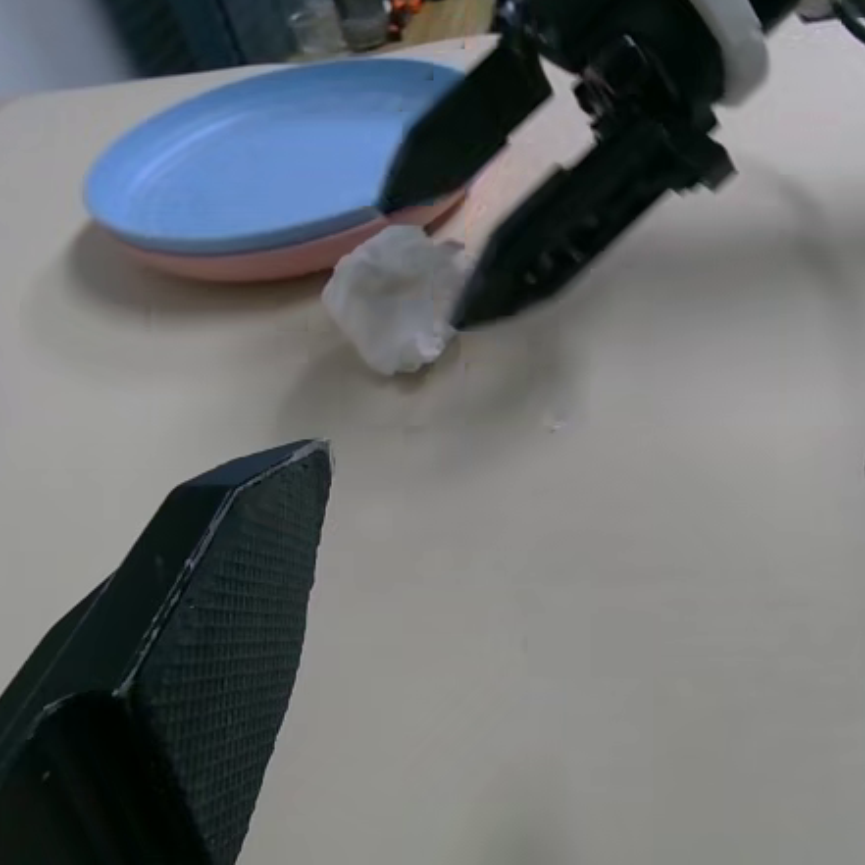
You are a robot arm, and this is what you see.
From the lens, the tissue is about 0.272 m away.
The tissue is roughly 0.051 m across.
